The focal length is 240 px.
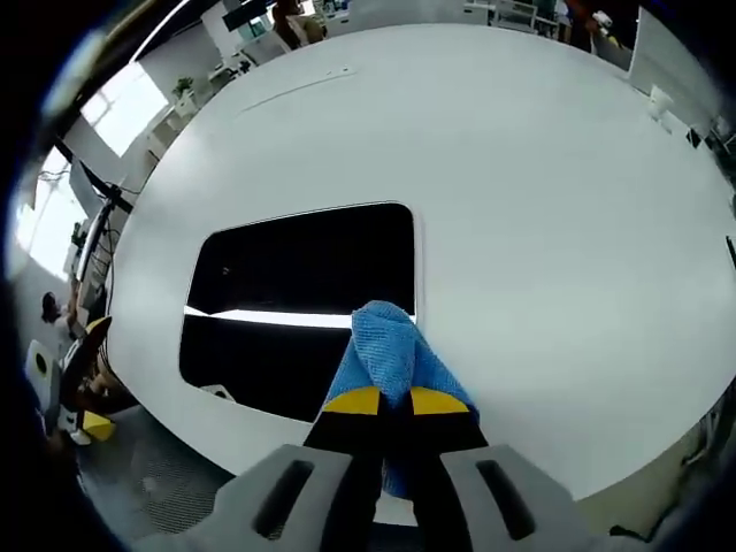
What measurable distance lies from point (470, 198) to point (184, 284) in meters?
0.300

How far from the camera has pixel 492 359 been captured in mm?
129

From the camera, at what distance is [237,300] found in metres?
0.172

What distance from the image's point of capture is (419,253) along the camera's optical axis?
0.155m

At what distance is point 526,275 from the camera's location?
142 millimetres

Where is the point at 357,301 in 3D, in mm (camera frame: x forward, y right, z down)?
(151, -15, 14)

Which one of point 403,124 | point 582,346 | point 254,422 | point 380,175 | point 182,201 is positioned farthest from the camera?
point 182,201

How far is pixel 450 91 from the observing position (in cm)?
24.5

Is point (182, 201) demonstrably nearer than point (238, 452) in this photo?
No

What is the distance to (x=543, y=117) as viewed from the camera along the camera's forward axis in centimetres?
20.3

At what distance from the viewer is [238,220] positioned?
21.6 centimetres

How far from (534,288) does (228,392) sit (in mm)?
236

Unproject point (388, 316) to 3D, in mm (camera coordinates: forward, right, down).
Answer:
(113, 3, 18)

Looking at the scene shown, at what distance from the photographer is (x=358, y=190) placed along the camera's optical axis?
195 mm

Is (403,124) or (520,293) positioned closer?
(520,293)

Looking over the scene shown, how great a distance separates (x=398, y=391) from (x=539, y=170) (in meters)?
0.217

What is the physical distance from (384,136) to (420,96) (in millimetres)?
107

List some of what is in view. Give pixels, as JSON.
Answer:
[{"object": "mirror", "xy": [299, 270]}]
